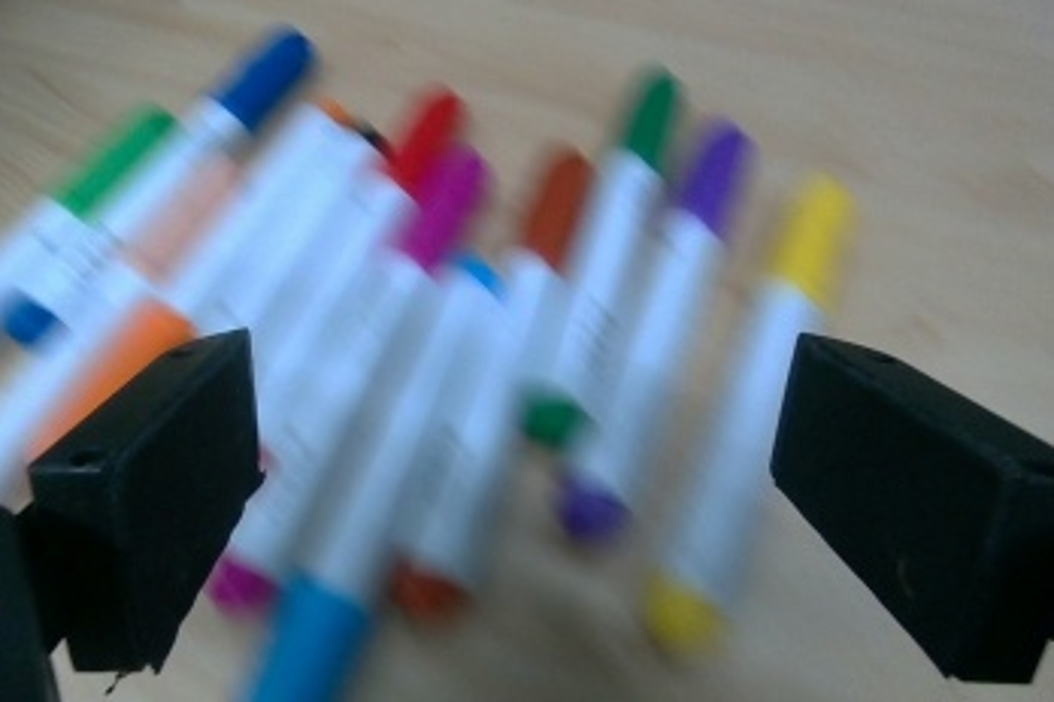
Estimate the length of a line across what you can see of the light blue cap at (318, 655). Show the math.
True size ≈ 1.6 cm
Edges: (272, 637), (351, 668)
Apparent size = √((351 - 272)² + (668 - 637)²) = 85 px
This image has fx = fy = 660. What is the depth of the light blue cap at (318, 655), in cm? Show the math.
Depth = focal length × true size / apparent size = 660 × 1.6 / 85 = 12.4 cm
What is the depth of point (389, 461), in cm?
14.2
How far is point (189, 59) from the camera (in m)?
0.241
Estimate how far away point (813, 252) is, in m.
0.178
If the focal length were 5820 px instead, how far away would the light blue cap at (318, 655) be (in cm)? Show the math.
Depth = focal length × true size / apparent size = 5820 × 1.6 / 85 = 109.6 cm
